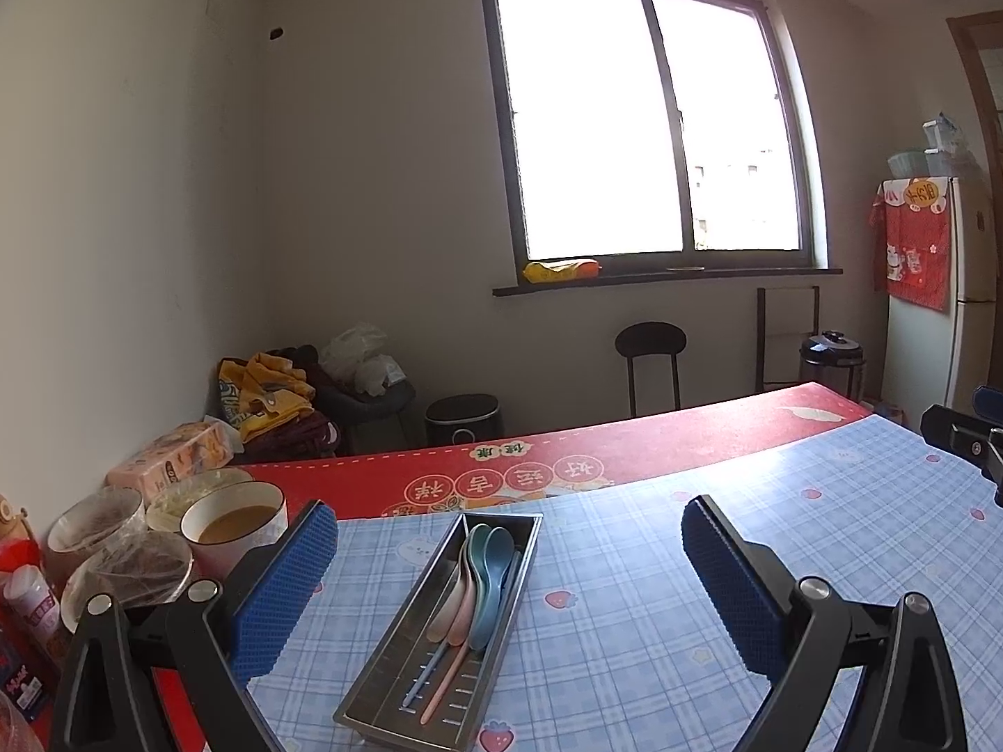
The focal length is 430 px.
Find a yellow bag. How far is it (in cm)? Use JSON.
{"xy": [560, 270], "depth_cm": 136.7}
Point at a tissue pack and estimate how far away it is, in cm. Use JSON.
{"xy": [176, 455], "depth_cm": 58.3}
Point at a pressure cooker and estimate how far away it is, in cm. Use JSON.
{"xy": [832, 361], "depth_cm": 116.8}
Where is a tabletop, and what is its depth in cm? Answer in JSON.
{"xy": [637, 634], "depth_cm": 30.7}
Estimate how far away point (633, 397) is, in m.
1.42
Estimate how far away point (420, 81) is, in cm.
119.2
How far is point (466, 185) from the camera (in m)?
1.30
